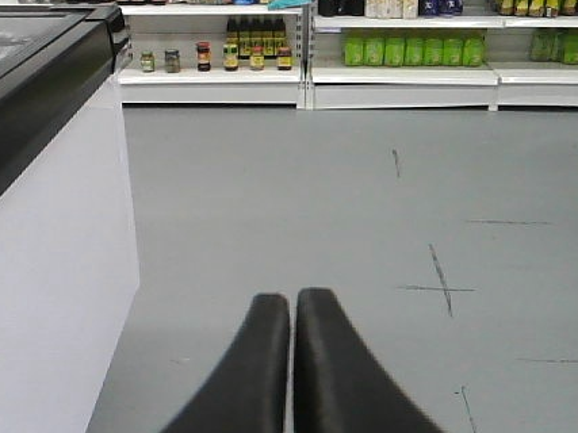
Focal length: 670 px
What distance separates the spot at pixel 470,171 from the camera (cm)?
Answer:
256.4 cm.
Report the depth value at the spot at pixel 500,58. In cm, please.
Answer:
349.6 cm.
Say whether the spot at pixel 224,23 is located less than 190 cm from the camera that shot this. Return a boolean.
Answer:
False
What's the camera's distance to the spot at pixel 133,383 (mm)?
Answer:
1501 mm.
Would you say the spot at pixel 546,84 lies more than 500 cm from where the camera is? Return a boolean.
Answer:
False
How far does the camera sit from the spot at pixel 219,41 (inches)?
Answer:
135.8 in.
